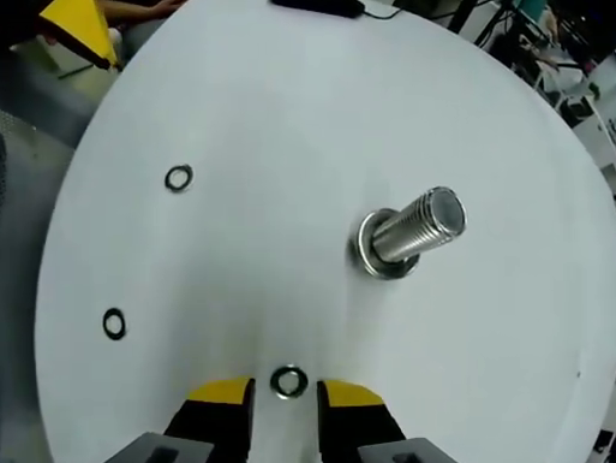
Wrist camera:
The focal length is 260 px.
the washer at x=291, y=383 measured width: 2 cm
